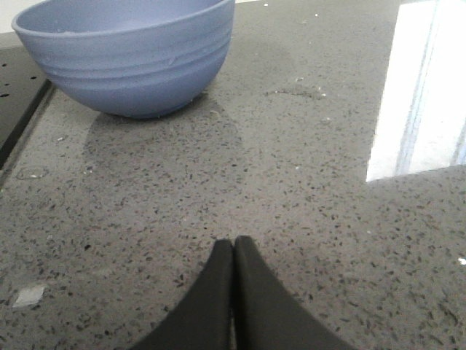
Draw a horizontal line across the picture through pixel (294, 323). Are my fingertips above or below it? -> Above.
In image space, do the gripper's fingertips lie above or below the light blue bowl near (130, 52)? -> Below.
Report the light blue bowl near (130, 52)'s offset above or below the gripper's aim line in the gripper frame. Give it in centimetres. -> 6.1 centimetres up.
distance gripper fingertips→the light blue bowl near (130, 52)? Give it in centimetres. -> 13.8 centimetres.
